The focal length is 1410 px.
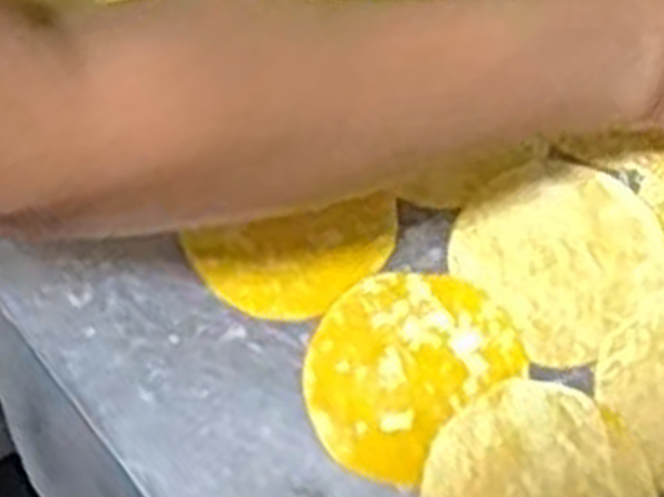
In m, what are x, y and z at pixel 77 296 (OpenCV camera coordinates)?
(-0.098, 0.019, 0.547)

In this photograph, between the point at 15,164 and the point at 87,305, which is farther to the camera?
the point at 87,305

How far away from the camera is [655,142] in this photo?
580 millimetres

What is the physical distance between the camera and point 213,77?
0.393 meters

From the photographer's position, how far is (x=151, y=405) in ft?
1.754

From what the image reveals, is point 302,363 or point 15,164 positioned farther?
point 302,363

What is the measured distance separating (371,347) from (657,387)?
11.0cm

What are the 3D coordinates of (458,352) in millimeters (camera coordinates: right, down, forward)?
(48, 40, 543)

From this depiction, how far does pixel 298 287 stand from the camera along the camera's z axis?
1.810 ft

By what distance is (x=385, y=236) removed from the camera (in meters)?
0.559

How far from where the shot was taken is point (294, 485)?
524mm

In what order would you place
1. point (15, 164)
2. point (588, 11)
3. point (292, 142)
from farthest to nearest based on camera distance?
point (588, 11), point (292, 142), point (15, 164)

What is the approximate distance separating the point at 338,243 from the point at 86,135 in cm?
20.2

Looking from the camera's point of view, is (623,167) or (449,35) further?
(623,167)

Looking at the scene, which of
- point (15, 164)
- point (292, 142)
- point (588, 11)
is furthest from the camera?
point (588, 11)

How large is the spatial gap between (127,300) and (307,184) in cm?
14.5

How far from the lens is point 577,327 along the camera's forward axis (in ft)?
1.796

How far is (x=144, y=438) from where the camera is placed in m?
0.531

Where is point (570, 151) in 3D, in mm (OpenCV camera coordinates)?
(97, -40, 576)

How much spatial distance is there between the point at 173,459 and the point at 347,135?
16.8 cm

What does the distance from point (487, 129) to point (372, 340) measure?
0.400ft

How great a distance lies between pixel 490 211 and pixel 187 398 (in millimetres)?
141

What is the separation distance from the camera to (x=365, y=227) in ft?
1.835
